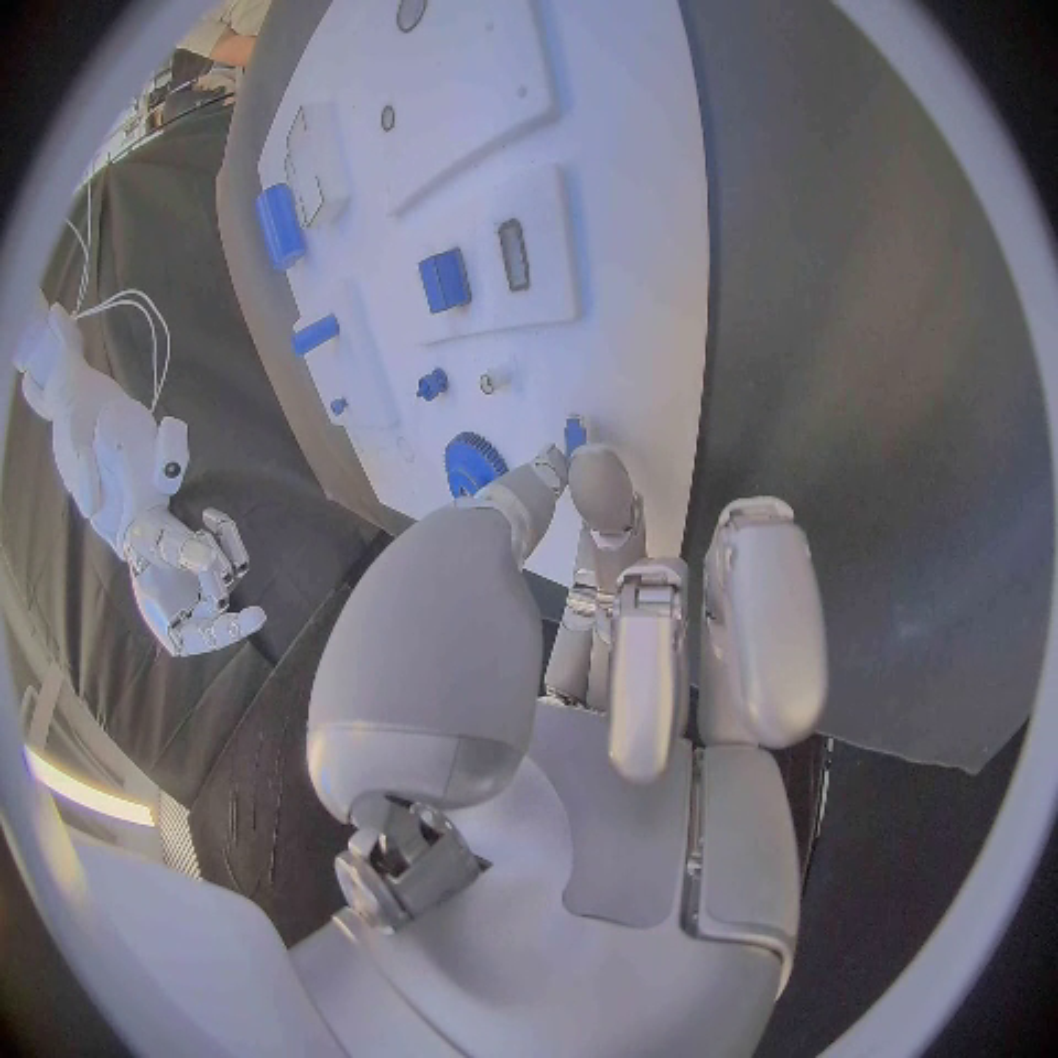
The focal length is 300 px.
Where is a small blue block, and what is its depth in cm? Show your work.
Position in the image: (446, 285)
Edge pixels: (437, 253), (452, 306)
Apparent span = sqrt((452 - 437)**2 + (306 - 253)**2) = 55 px
Actual span ~ 2.2 cm
Distance = focal length * actual span / apparent span = 300 * 2.2 / 55 = 12.0 cm
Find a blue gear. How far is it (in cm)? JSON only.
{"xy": [472, 461], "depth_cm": 19.6}
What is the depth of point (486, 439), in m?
0.20
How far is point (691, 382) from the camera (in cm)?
10.5
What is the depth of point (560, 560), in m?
0.23
